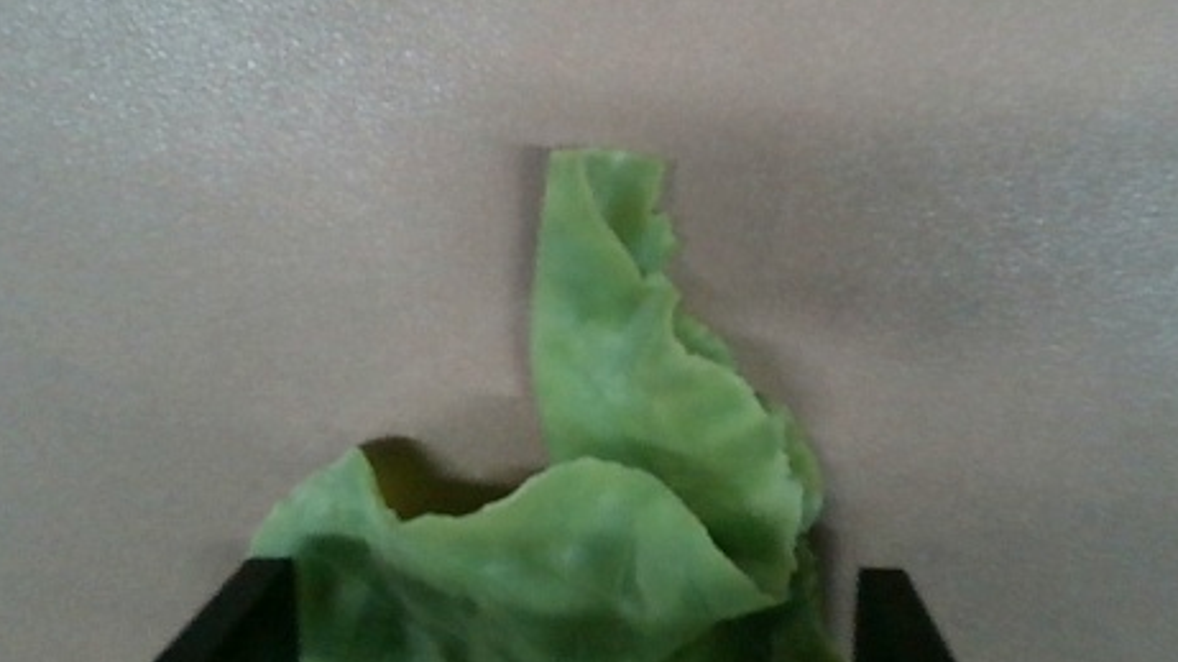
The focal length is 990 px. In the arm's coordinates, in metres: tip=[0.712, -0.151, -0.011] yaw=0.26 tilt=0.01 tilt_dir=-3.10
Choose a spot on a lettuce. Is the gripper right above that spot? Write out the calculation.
Lettuce: pixel (583, 660)
Going straight down, the gripper lands at: (577, 618)
Gap right in the picture ≈ 0.003 m
Gap up in the picture ≈ 0.005 m (measured parallel to the ground, though from here the point appears below the landing spot)
Picture right, in the arm's axes = (cos(yaw), sin(yaw)) = (cos(0.26), sin(0.26)) = (0.966, 0.257)
Picture up, in the arm's axes = (-sin(yaw), cos(yaw)) = (-0.257, 0.966)
Move = gap right · picture right + gap up · picture up = 0.003 · (0.966, 0.257) + 0.005 · (-0.257, 0.966) = (0.002, 0.006) m
Goal = tip + move = (0.712, -0.151) + (0.002, 0.006) = (0.714, -0.145) m
Distance to move = √(0.002² + 0.006²) = 0.006 m
Lined up (within 0.02 m)? 0.006 < 0.02, so yes
